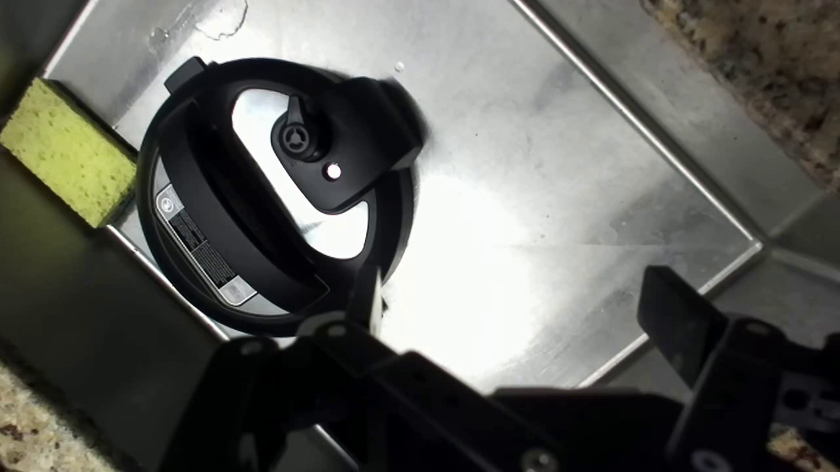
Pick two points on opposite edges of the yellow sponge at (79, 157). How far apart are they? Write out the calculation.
Physical size ≈ 12.2 cm
Endpoints: (19, 102), (127, 201)
Apparent size = √((127 − 19)² + (201 − 102)²) = 147 px
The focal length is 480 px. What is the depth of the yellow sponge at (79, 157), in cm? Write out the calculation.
Distance from the camera = focal length × physical size ÷ apparent size = 480 × 12.2 ÷ 147 = 39.8 cm
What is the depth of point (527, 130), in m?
0.37
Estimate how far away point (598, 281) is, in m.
0.38
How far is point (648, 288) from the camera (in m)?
0.16
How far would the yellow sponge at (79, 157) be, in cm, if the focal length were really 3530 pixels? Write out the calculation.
Distance from the camera = focal length × physical size ÷ apparent size = 3530 × 12.2 ÷ 147 = 293.0 cm
